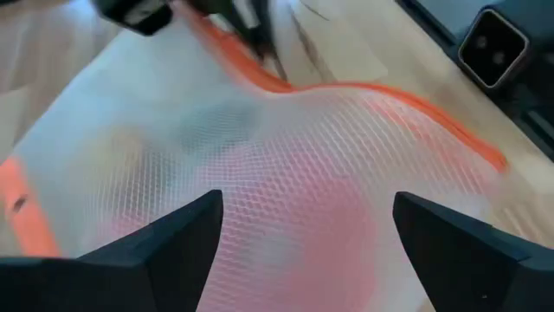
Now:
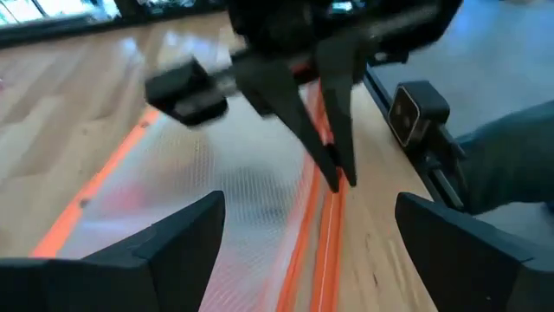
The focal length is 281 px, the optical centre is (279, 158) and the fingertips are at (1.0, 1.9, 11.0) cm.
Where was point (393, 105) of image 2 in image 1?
[470, 35]
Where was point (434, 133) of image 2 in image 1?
[542, 65]
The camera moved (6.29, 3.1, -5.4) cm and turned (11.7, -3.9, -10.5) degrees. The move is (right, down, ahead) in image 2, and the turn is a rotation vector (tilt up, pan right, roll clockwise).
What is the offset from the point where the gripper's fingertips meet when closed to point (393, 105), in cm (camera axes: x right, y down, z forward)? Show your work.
Same point in image 1: (470, 35)
Lens distortion: small
Corrected for the turn = (470, 35) rotated by (-11.7, 3.9, 10.5) degrees = (502, 131)
Parallax in x = 502 - 393 = 109 px
Pixels from centre = 502 - 279 = 223 px
Depth = (focal length * move right - pixels from centre * move ahead) / parallax = (281 * 6.29 - 223 * (-5.4)) / 109 = (1767.49 - (-1204.2)) / 109 = 2971.69 / 109 = 27.3 cm
Right of the camera = (x - centre x) * depth / focal length = (393 - 279) * 27.3 / 281 = 11.1 cm
Down from the camera = (y - centre y) * depth / focal length = (105 - 158) * 27.3 / 281 = -5.1 cm
From the fingertips = (right, down, depth) - fingertips = (11.1, -5.1, 27.3) - (1.0, 1.9, 11.0) = (10.1, -7.0, 16.3) cm
Between the fingers? no
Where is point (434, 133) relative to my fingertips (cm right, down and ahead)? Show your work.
Same point in image 1: (542, 65)
Lens distortion: small
Corrected for the turn = (542, 65) rotated by (-11.7, 3.9, 10.5) degrees = (580, 173)
Parallax in x = 580 - 434 = 146 px
Pixels from centre = 580 - 279 = 301 px
Depth = (focal length * move right - pixels from centre * move ahead) / parallax = (281 * 6.29 - 301 * (-5.4)) / 146 = (1767.49 - (-1625.4)) / 146 = 3392.89 / 146 = 23.2 cm
Right of the camera = (x - centre x) * depth / focal length = (434 - 279) * 23.2 / 281 = 12.8 cm
Down from the camera = (y - centre y) * depth / focal length = (133 - 158) * 23.2 / 281 = -2.1 cm
From the fingertips = (right, down, depth) - fingertips = (12.8, -2.1, 23.2) - (1.0, 1.9, 11.0) = (11.8, -4.0, 12.2) cm
Between the fingers? no
